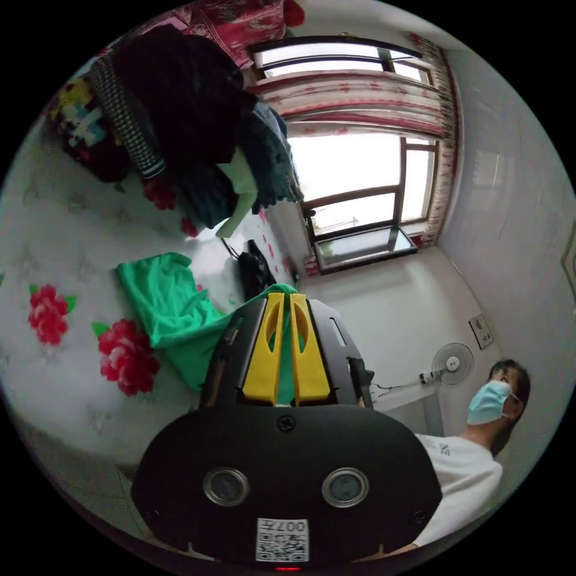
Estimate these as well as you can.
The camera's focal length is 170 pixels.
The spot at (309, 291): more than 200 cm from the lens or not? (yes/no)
Yes.
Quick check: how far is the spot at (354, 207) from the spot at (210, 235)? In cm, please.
219.3
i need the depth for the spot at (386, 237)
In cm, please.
237.0
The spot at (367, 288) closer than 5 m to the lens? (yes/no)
Yes.
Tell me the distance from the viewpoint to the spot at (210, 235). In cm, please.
67.6
